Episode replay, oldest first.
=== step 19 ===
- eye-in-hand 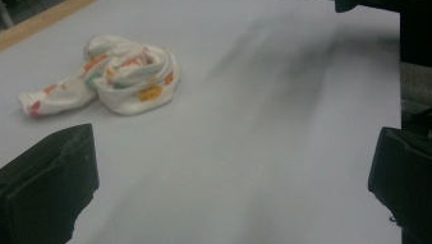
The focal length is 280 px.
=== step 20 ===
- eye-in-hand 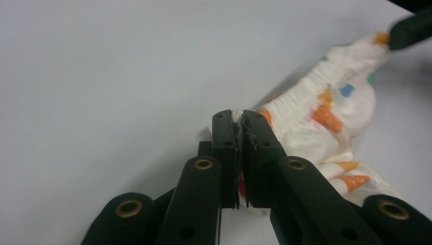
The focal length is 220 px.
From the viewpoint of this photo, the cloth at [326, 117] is 0.15 m away.
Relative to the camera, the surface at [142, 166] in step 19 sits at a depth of 0.24 m.
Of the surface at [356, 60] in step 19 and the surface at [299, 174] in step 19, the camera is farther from the surface at [356, 60] in step 19.
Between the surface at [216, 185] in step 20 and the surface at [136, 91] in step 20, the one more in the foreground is the surface at [216, 185] in step 20.
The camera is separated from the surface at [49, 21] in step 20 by 0.21 m.
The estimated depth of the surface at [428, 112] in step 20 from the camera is 0.25 m.
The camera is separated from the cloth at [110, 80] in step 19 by 0.27 m.
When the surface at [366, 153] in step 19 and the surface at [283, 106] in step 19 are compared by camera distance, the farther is the surface at [283, 106] in step 19.
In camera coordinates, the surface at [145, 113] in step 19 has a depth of 0.29 m.
